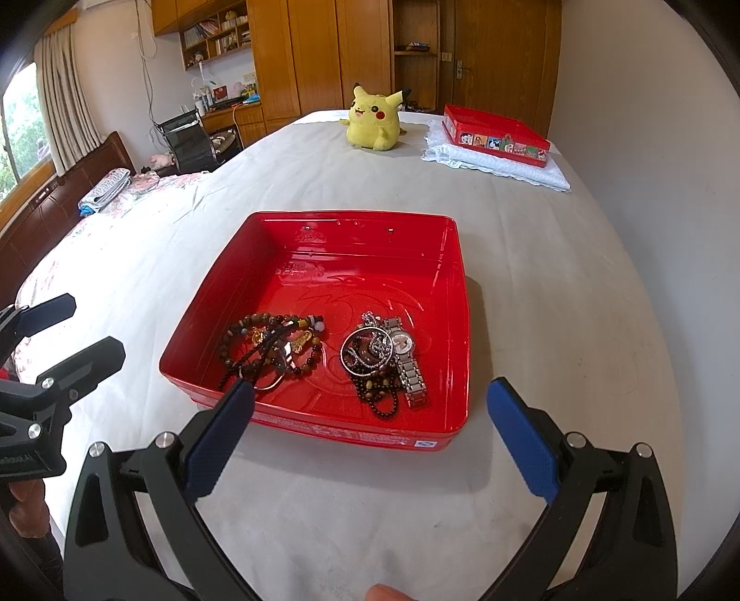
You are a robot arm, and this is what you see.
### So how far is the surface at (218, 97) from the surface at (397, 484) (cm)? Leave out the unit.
359.2

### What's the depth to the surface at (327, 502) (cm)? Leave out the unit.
18.1

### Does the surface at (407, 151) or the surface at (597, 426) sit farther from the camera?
surface at (407, 151)

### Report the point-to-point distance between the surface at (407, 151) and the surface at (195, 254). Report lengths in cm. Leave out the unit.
50.6

